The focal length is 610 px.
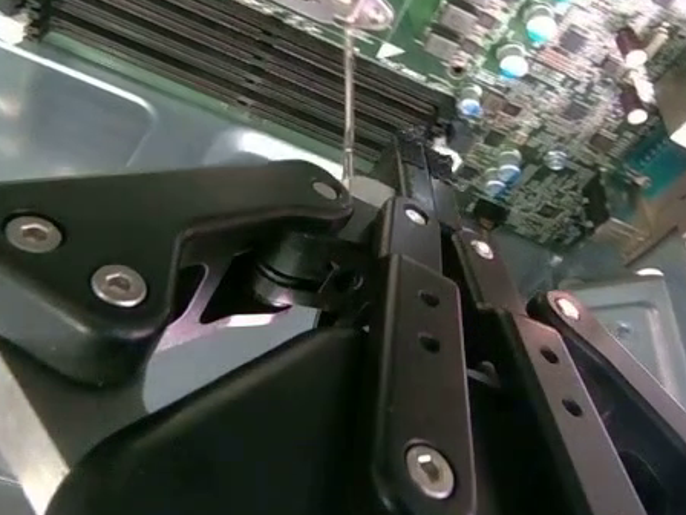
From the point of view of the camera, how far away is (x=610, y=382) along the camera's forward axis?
0.103 metres

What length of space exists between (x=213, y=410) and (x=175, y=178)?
4.1 cm

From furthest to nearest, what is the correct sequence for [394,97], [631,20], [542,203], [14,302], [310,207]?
1. [542,203]
2. [394,97]
3. [631,20]
4. [310,207]
5. [14,302]

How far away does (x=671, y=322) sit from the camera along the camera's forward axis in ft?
0.595

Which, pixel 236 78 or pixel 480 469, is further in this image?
pixel 236 78

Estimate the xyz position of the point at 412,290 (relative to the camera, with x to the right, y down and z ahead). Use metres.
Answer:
(0.010, 0.005, 0.090)

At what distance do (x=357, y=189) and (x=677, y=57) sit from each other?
124 millimetres

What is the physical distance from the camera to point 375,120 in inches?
8.44

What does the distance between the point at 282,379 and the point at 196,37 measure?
0.158 meters

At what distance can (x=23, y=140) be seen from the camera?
0.190 metres

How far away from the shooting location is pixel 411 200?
0.121 m

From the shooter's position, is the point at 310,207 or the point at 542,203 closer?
the point at 310,207

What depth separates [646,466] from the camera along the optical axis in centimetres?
9.5

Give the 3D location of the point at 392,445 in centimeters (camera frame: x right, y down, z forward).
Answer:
(0.5, 1.9, 6.4)

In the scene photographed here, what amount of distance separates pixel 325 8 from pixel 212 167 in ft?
0.346

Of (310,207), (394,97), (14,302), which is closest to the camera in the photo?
(14,302)

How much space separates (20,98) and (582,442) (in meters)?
0.198

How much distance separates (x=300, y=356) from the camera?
81mm

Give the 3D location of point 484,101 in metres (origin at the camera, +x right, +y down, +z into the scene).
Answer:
(0.048, -0.053, 0.201)

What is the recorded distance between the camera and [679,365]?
0.561 feet

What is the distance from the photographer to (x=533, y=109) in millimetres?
204

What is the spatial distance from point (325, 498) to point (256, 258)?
0.050 metres

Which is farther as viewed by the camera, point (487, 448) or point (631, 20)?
point (631, 20)
